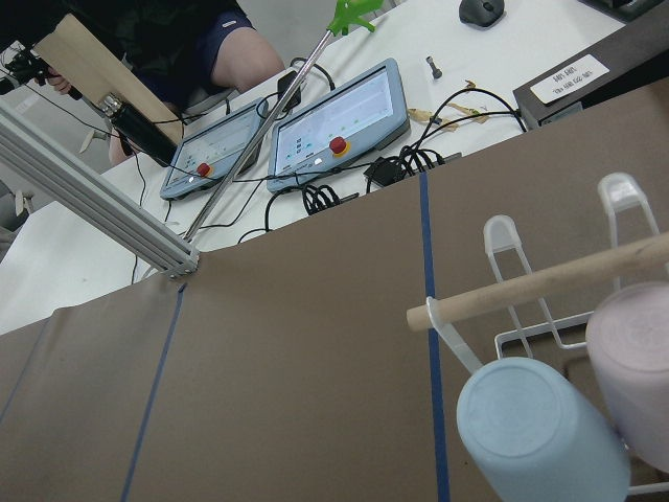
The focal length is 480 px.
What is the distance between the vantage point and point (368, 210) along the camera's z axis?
2.013 ft

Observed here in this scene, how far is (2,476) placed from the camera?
0.729 m

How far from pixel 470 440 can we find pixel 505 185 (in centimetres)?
34.5

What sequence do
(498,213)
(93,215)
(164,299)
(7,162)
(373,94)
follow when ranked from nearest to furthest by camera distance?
(498,213)
(7,162)
(93,215)
(164,299)
(373,94)

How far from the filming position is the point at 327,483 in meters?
0.435

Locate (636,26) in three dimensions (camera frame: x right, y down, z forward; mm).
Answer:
(370, -274, 591)

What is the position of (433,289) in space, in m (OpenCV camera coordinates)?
(0.099, 0.041, 0.492)

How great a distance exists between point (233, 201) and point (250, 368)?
1.740ft

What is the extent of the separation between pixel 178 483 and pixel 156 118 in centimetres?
105.4

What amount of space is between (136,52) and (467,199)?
4.450 feet

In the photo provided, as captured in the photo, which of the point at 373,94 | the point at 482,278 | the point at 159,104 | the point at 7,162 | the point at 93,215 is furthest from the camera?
the point at 159,104

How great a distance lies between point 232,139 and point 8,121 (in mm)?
616

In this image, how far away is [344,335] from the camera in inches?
20.53

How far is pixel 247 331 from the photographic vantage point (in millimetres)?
611

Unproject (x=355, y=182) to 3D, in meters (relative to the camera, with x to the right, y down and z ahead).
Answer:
(0.034, -0.114, 0.822)

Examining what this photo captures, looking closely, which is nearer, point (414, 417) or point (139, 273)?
point (414, 417)

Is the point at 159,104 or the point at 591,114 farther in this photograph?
the point at 159,104

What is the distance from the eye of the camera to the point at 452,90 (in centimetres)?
83.0

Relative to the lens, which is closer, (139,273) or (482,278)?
(482,278)

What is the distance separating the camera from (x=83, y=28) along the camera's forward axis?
119.1cm

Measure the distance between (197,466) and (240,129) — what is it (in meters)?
0.803

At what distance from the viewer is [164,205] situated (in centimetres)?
119.9

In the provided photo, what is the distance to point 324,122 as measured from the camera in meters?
0.945
